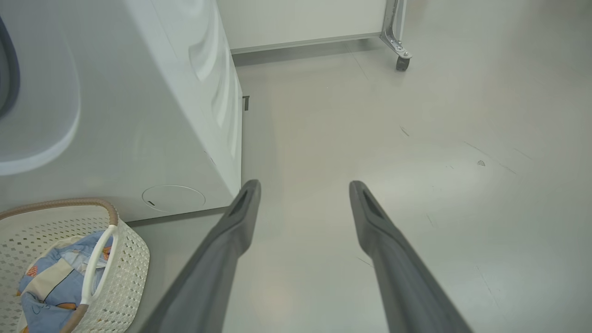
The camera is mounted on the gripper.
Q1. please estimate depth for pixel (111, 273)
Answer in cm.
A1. Looks like 32.5 centimeters.

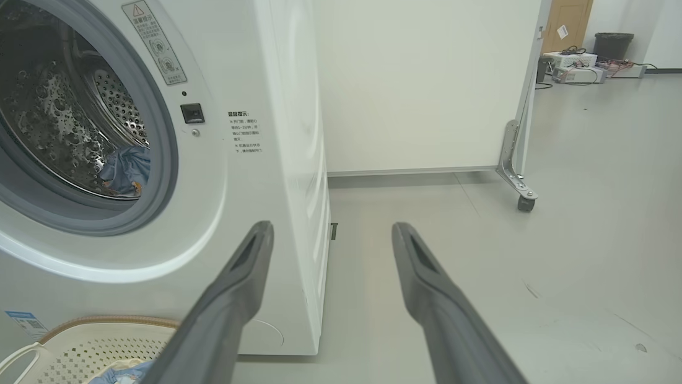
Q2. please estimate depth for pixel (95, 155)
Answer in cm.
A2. Looks like 51.5 centimeters.

